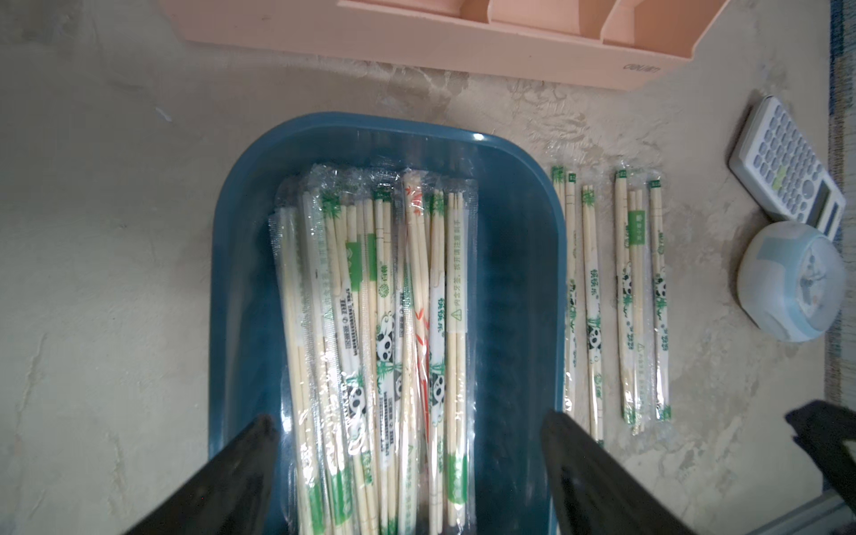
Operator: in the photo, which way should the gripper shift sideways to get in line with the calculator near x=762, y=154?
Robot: Right.
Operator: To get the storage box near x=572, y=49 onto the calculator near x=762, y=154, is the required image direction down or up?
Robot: Down.
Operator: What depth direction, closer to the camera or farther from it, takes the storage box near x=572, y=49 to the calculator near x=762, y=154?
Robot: Farther.
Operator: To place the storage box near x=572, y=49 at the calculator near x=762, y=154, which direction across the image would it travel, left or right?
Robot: Right.
